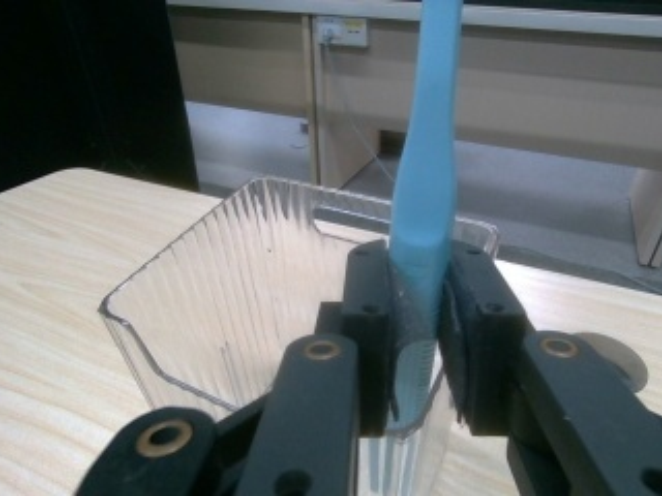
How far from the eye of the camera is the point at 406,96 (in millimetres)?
1402

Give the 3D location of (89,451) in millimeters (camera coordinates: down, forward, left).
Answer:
(97, 224, 114)

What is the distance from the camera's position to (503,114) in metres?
1.299

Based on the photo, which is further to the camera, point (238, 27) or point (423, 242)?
point (238, 27)

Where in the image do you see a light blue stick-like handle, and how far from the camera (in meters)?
[429, 176], 0.085 meters

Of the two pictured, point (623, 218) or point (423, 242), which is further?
point (623, 218)

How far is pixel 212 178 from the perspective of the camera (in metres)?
1.985

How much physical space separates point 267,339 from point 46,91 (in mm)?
1237

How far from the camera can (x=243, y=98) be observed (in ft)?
5.470

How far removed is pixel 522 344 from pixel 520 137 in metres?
1.400

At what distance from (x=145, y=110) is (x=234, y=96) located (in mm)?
524

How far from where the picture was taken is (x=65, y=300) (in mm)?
321

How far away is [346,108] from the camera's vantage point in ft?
4.975

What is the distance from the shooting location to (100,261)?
360 millimetres

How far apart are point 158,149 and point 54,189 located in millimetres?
848

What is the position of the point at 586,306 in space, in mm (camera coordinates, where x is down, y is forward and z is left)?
(40, 292, -175)

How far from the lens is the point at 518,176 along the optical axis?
6.382ft

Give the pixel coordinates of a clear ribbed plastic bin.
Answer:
(245,300)

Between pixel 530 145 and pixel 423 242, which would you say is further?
pixel 530 145
